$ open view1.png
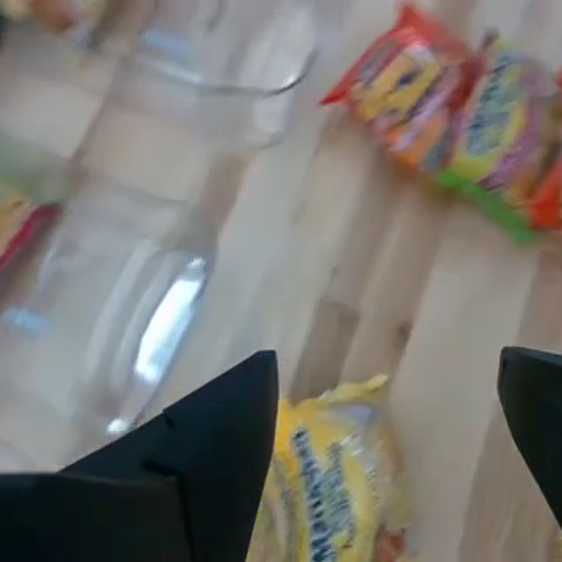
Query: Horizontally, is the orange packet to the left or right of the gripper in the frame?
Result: right
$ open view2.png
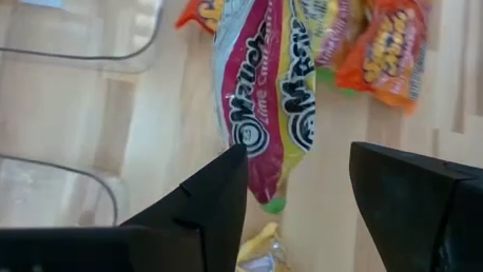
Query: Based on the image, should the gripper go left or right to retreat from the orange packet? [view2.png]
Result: left
